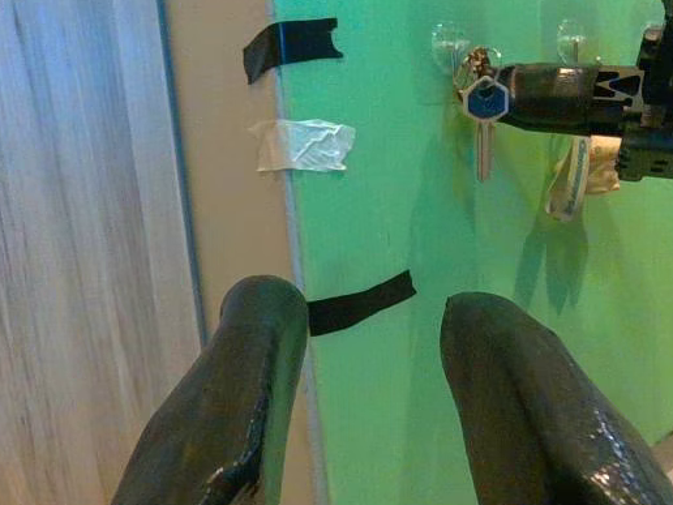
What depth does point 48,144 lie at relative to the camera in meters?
0.298

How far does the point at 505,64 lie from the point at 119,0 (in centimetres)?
22.3

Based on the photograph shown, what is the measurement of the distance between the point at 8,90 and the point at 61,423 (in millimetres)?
201

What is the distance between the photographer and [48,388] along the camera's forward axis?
1.043 feet

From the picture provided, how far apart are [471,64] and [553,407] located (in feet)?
0.657

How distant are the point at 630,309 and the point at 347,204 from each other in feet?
0.709

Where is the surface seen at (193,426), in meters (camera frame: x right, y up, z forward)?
(-0.017, -0.021, 0.061)

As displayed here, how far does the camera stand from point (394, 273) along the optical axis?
9.17 inches

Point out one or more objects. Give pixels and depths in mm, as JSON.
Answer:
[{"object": "blue-headed key", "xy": [481, 103], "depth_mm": 235}]

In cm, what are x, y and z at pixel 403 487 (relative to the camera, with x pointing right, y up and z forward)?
(3.2, -11.3, 25.1)

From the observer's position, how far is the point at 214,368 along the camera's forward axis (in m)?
0.069

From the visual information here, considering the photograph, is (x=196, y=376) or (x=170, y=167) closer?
(x=196, y=376)

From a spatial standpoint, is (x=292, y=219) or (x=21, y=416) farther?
(x=21, y=416)

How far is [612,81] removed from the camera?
0.711ft

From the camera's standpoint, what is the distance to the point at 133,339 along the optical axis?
1.113 ft

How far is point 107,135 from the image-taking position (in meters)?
0.312

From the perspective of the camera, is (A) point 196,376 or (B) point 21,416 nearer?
(A) point 196,376

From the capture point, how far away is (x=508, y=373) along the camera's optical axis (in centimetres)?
7.2
